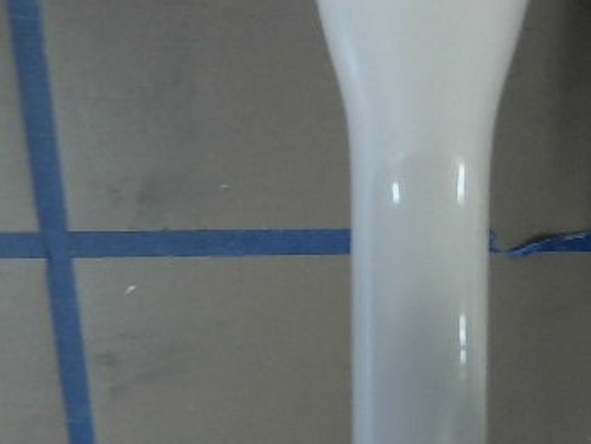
Input: Is point (541, 343) at a shallower depth than point (412, 181)? Return a boolean.
Output: False
Input: What is the distance between the camera and point (107, 44)? Roughly is fine.
Output: 25 centimetres.
Input: Tell me how far into the scene point (585, 390) sits, measured from the camera. Roughly is fine.
Output: 30 centimetres.
Input: Pick the nearer of point (9, 37) and point (422, 227).
Output: Point (422, 227).
Input: What's the distance to point (556, 5) from the camera position? Roughly is fine.
Output: 24 centimetres.
Input: Now find how far point (556, 5) is from point (9, 37). Roughly is fine.
Output: 17 centimetres.
